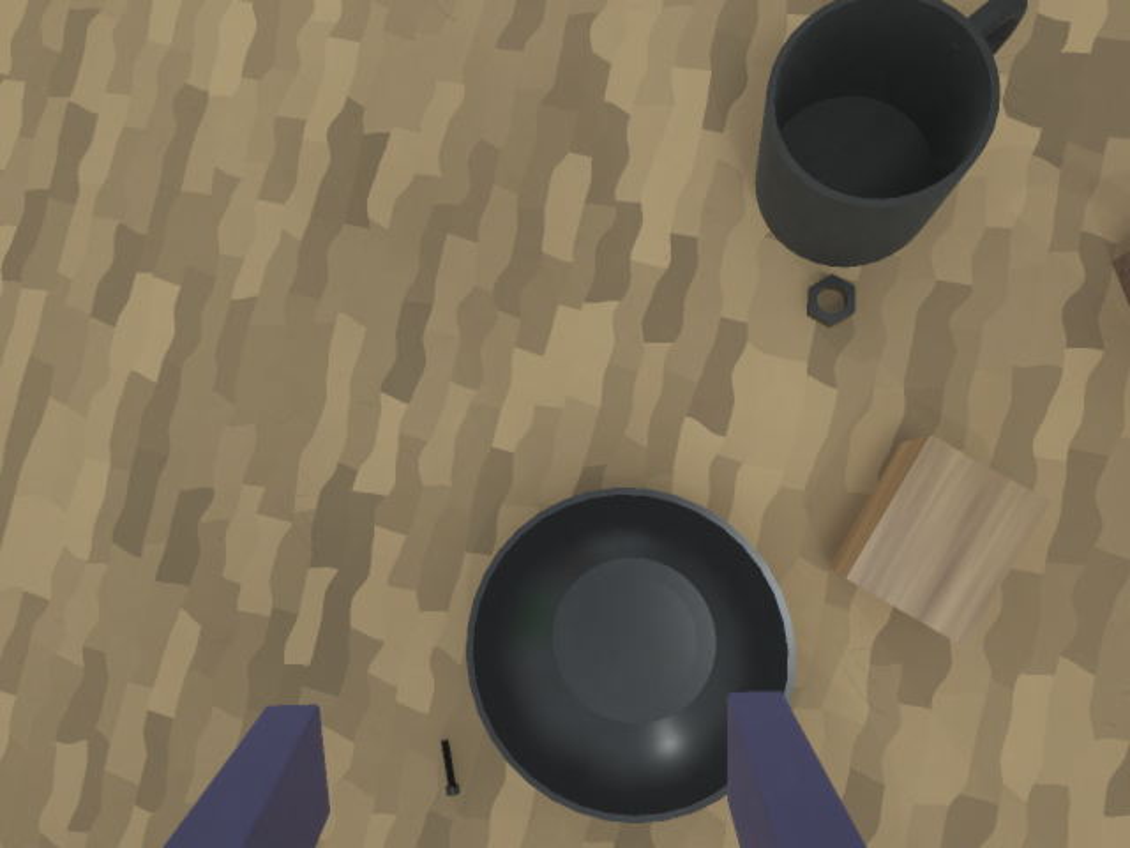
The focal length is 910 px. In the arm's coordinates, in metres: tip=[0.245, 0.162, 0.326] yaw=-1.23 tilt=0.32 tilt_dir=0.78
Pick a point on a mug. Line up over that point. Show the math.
Mug: pixel (876, 122)
Spot straight below the gripper: (651, 577)
Gap right in the picture ≈ 0.107 m
Gap up in the picture ≈ 0.198 m
Picture right, in the arm's axes = (cos(yaw), sin(yaw)) = (cos(-1.23), sin(-1.23)) = (0.334, -0.942)
Picture up, in the arm's axes = (-sin(yaw), cos(yaw)) = (0.942, 0.334)
Move = gap right · picture right + gap up · picture up = 0.107 · (0.334, -0.942) + 0.198 · (0.942, 0.334) = (0.222, -0.035) m
New position = tip + move = (0.245, 0.162) + (0.222, -0.035) = (0.467, 0.127) m
Distance to move = √(0.222² + (-0.035)²) = 0.225 m
Lined up to begin with (within 0.02 m)? 0.225 ≥ 0.02, so no
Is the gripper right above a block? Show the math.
Block: pixel (940, 536)
Spot straight below the gripper: (651, 577)
Gap right in the picture ≈ 0.113 m
Gap up in the picture ≈ 0.018 m
Picture right, in the arm's axes = (cos(yaw), sin(yaw)) = (cos(-1.23), sin(-1.23)) = (0.334, -0.942)
Picture up, in the arm's axes = (-sin(yaw), cos(yaw)) = (0.942, 0.334)
Move = gap right · picture right + gap up · picture up = 0.113 · (0.334, -0.942) + 0.018 · (0.942, 0.334) = (0.055, -0.100) m
New position = tip + move = (0.245, 0.162) + (0.055, -0.100) = (0.300, 0.062) m
Distance to move = √(0.055² + (-0.100)²) = 0.114 m
Lined up (within 0.02 m)? 0.114 ≥ 0.02, so no
